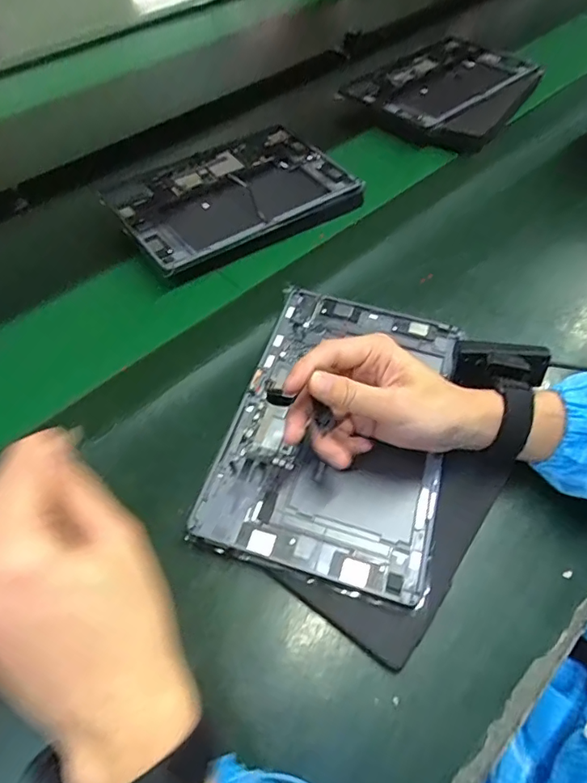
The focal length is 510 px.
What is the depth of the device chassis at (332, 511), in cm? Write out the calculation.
Endpoints: (371, 305), (304, 574)
True size ≈ 22.8 cm
Apparent size = √((371 - 304)² + (574 - 305)²) = 277 px
Depth = focal length × true size / apparent size = 510 × 22.8 / 277 = 42.0 cm
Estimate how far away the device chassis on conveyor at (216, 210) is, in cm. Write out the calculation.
Endpoints: (132, 240), (333, 160)
True size ≈ 24.8 cm
Apparent size = √((333 - 132)² + (240 - 160)²) = 216 px
Depth = focal length × true size / apparent size = 510 × 24.8 / 216 = 58.6 cm
